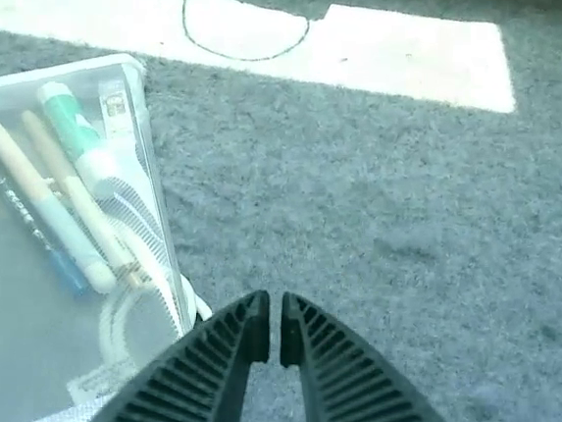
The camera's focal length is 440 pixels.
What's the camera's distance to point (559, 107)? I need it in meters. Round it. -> ~0.31 m.
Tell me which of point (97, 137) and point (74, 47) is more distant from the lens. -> Point (74, 47).
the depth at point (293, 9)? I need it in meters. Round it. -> ~0.35 m.
